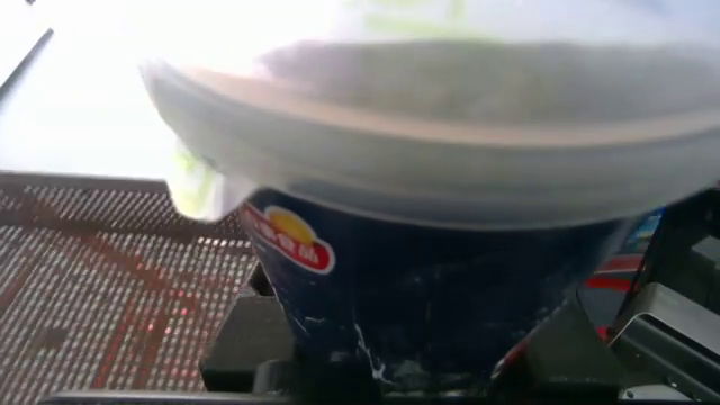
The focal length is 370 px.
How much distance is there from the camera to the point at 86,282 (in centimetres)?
44.4

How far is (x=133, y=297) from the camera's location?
17.22 inches

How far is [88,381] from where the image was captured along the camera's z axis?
0.38m

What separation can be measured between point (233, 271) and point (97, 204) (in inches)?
7.36

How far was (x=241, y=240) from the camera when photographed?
1.596ft

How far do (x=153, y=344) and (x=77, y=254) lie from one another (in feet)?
0.55

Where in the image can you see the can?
(450, 270)

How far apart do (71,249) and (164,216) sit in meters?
0.13

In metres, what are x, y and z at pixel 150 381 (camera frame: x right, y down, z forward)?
(-0.219, 0.185, 0.387)

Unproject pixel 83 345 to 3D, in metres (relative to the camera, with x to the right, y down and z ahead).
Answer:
(-0.302, 0.153, 0.404)

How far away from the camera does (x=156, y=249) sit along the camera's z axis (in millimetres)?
470

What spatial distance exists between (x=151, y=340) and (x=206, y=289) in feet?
0.25

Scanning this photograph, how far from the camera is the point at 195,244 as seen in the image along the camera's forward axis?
481 mm

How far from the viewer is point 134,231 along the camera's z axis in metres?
0.48

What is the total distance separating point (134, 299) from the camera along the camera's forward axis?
0.44 m
